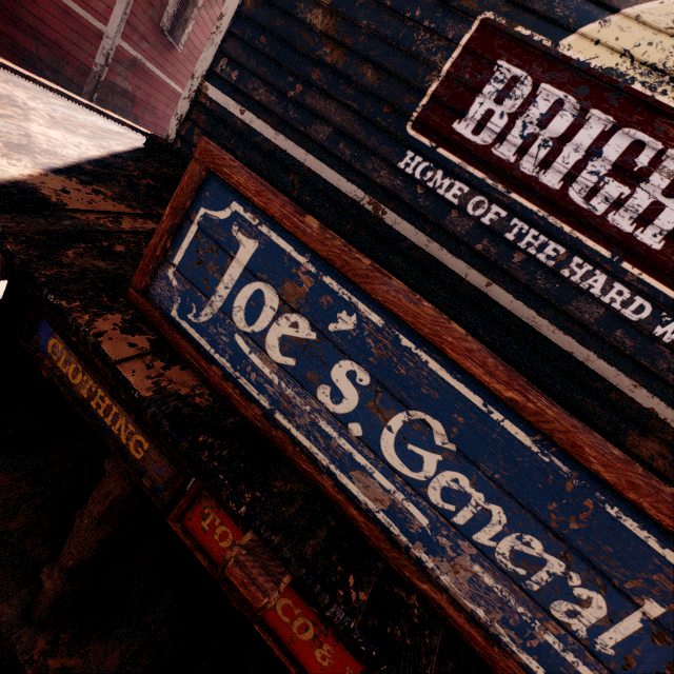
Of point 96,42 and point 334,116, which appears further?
point 96,42

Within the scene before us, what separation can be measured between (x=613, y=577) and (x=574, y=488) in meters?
0.30

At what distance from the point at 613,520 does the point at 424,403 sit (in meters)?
0.68

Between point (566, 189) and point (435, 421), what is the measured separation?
2.57m

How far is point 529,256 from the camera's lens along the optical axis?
9.34ft

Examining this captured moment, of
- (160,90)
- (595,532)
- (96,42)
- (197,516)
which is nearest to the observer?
(595,532)

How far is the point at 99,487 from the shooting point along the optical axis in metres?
2.19

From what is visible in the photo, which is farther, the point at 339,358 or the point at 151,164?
the point at 151,164

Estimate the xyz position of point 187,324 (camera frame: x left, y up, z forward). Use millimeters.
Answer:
(724, 59, 1637)

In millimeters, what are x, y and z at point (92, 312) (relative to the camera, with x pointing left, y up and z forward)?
(1139, 115, 1567)

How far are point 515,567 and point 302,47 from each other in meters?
4.44

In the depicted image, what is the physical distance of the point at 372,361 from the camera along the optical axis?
132 cm

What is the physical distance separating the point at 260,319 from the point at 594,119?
3070mm

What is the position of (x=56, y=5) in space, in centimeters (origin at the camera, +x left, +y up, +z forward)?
(567, 669, 680)

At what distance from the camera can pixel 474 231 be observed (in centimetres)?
298

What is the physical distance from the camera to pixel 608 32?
2551 mm

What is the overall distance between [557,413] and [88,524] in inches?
111

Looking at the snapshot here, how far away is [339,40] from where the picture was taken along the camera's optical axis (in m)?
3.26

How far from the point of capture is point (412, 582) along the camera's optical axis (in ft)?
4.29

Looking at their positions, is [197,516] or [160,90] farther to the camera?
[160,90]

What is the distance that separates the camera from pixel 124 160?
3066mm

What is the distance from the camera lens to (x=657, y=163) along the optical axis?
98.8 inches

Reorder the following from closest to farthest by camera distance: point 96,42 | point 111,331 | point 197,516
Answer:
1. point 111,331
2. point 197,516
3. point 96,42
